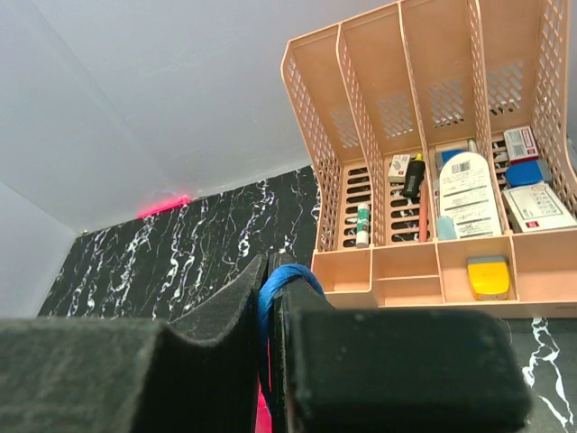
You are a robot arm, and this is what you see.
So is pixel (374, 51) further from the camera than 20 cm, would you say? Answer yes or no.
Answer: Yes
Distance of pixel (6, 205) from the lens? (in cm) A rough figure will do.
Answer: 86 cm
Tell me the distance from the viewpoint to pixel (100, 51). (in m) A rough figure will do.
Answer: 0.62 m
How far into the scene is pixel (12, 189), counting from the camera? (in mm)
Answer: 881 mm
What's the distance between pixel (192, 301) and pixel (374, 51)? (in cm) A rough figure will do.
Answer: 52 cm
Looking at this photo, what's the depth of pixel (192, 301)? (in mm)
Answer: 658 mm
